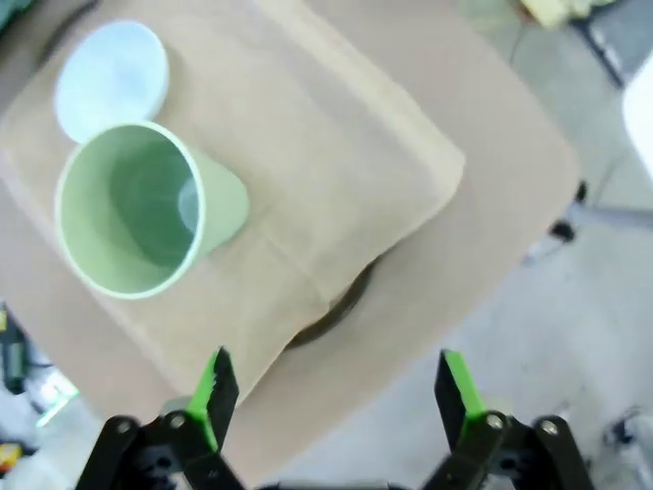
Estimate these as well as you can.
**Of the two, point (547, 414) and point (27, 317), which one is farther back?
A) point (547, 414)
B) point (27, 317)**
A

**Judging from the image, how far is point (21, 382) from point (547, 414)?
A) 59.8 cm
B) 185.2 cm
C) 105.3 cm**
B

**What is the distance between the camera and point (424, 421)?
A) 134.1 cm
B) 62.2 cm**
A

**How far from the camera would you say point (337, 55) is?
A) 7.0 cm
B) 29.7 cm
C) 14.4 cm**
B

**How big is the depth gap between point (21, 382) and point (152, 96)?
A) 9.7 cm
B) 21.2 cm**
B

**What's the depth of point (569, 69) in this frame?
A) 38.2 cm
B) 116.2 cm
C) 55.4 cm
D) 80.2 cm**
B

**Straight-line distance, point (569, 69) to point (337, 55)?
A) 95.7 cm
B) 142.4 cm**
B

